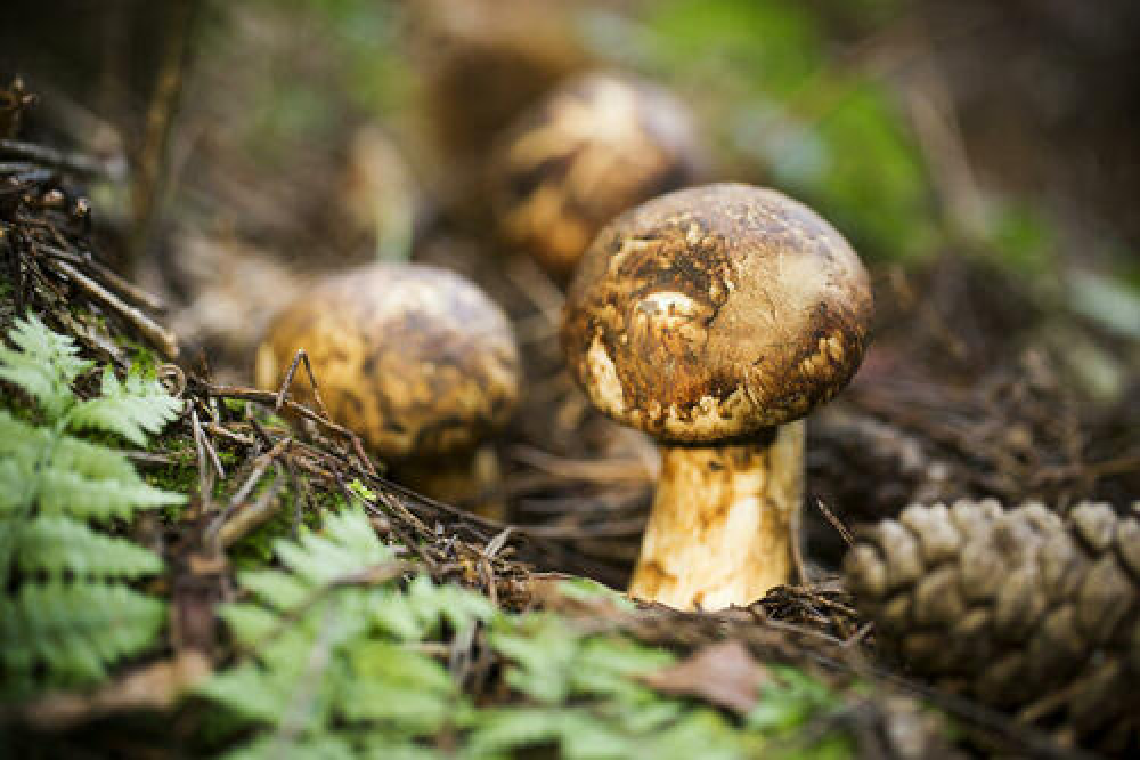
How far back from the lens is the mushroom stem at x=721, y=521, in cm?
22.0cm or so.

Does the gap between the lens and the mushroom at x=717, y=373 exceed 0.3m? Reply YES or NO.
NO

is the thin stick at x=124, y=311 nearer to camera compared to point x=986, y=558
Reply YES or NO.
NO

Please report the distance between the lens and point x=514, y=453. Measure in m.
About 0.301m.

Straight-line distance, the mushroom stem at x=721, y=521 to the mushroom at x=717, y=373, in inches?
It's about 2.1in.

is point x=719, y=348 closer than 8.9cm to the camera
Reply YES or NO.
NO

